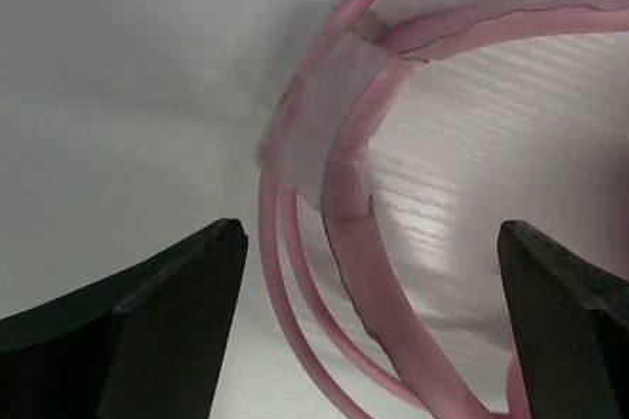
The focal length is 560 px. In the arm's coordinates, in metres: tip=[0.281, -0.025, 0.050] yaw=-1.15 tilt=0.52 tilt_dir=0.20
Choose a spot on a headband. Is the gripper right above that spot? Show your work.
Headband: pixel (358, 190)
Going straight down, the gripper lands at: (368, 229)
Error right in the picture ≈ -0.003 m
Error up in the picture ≈ 0.015 m
Picture right, in the arm's axes = (cos(yaw), sin(yaw)) = (cos(-1.15), sin(-1.15)) = (0.408, -0.913)
Picture up, in the arm's axes = (-sin(yaw), cos(yaw)) = (0.913, 0.408)
Move = error right × picture right + error up × picture up = -0.003 × (0.408, -0.913) + 0.015 × (0.913, 0.408) = (0.012, 0.009) m
Goal = tip + move = (0.281, -0.025) + (0.012, 0.009) = (0.293, -0.016) m
Distance to move = √(0.012² + 0.009²) = 0.015 m
Lined up (within 0.02 m)? 0.015 < 0.02, so yes
